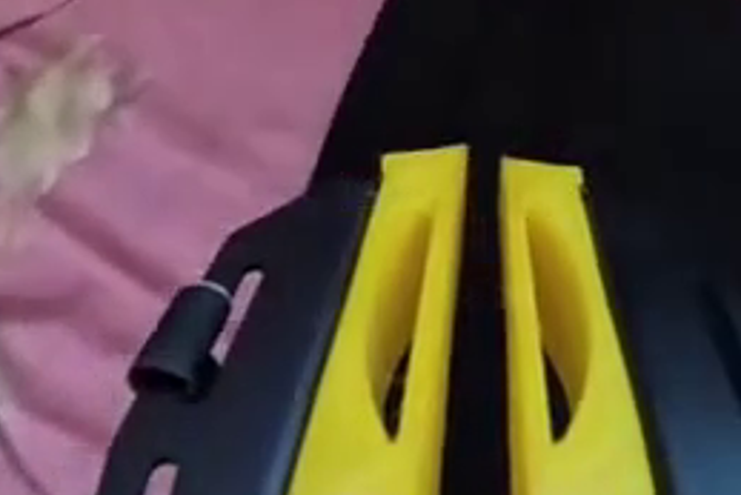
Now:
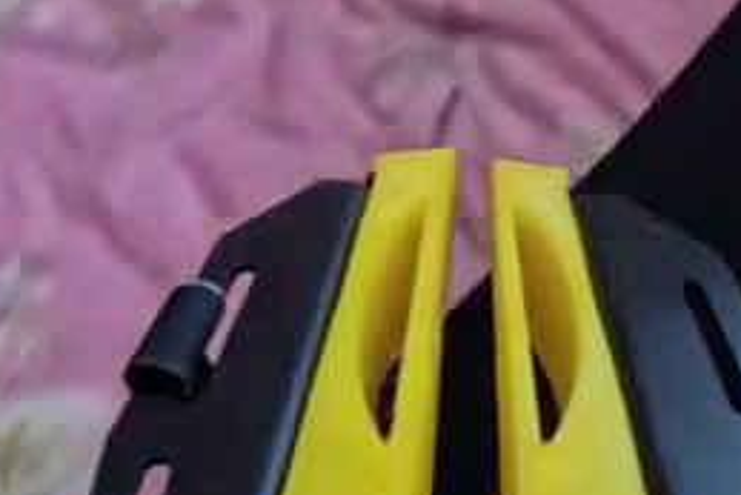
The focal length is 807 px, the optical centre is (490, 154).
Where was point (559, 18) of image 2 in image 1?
[79, 256]
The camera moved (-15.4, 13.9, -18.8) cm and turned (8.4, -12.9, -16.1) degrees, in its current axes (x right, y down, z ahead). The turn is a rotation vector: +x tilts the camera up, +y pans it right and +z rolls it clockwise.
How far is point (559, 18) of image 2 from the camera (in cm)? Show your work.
In image 1: (79, 256)
Lens distortion: too large to triangulate
Estimated depth ≈ 52.5 cm
